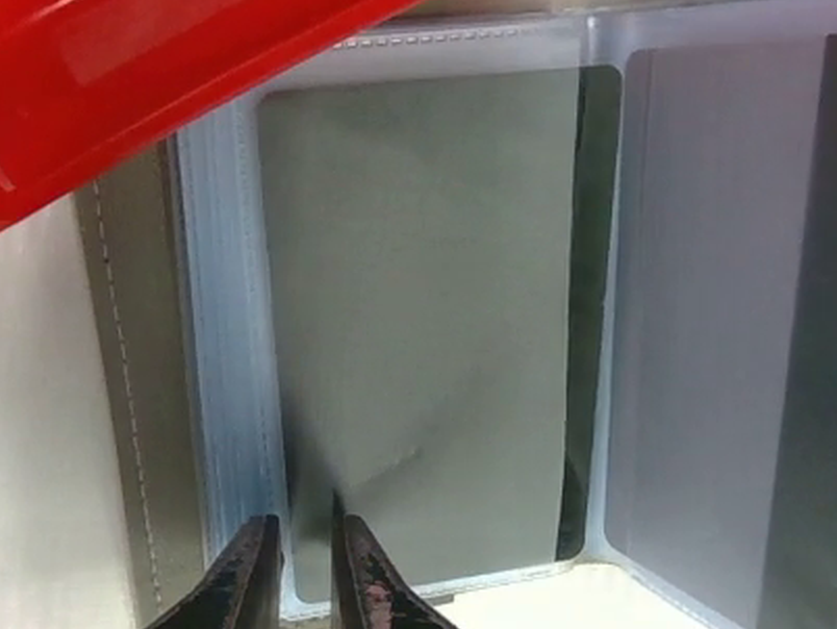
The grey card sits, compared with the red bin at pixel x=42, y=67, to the right in the photo.
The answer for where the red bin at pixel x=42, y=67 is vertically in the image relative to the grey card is up.
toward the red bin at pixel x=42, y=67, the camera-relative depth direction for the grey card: closer
